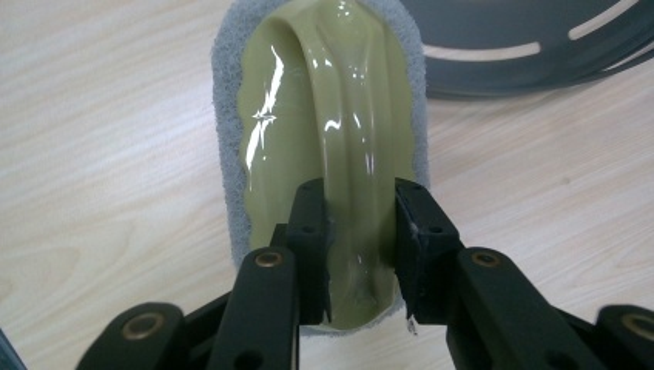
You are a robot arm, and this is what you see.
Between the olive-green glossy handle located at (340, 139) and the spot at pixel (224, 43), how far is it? roughly 6 cm
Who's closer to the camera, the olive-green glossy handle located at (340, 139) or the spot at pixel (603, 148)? the olive-green glossy handle located at (340, 139)
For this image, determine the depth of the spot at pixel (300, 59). roughly 10 cm
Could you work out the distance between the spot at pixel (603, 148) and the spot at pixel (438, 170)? roughly 13 cm
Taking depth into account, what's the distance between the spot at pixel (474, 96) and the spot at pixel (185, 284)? roughly 24 cm
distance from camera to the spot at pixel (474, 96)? roughly 23 cm
